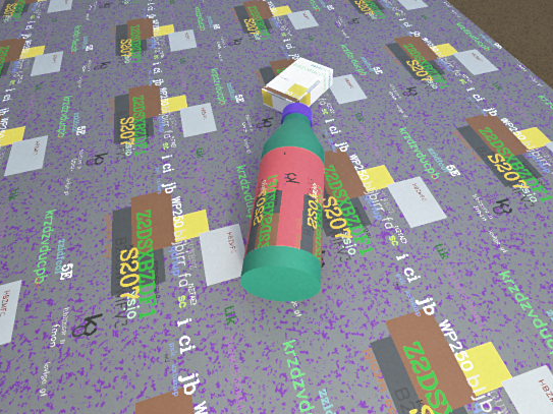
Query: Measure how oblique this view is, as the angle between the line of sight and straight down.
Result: 36°
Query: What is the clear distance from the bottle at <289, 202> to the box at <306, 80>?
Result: 2.5 cm
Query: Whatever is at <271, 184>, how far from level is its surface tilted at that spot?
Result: 26°
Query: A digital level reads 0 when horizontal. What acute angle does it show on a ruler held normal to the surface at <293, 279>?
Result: 0°
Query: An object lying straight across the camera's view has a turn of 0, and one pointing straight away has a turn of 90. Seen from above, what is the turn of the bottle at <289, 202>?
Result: 84°
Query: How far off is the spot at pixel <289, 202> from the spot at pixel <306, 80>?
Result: 19.5 cm
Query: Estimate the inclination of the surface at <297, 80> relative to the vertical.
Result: 90°
